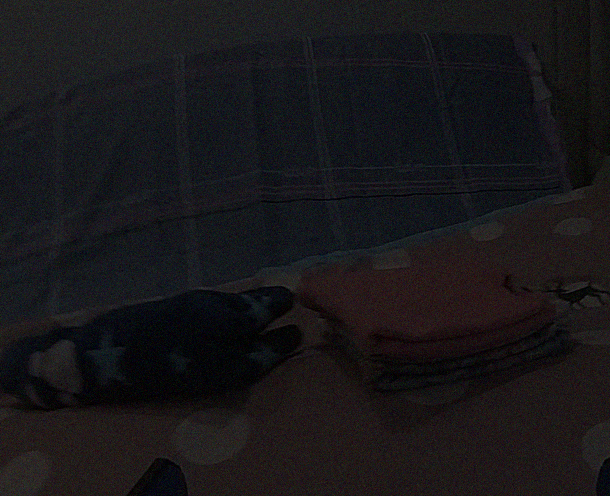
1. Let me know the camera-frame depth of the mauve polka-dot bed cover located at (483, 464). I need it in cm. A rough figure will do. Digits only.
32
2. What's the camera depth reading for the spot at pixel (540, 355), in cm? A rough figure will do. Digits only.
43
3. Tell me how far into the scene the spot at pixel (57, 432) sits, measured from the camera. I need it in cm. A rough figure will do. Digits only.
44
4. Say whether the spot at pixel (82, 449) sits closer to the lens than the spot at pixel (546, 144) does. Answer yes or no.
yes
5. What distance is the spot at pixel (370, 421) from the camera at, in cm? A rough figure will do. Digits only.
39
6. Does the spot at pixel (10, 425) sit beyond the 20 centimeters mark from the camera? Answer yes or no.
yes
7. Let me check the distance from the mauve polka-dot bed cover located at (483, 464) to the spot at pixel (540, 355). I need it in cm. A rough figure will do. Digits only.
15
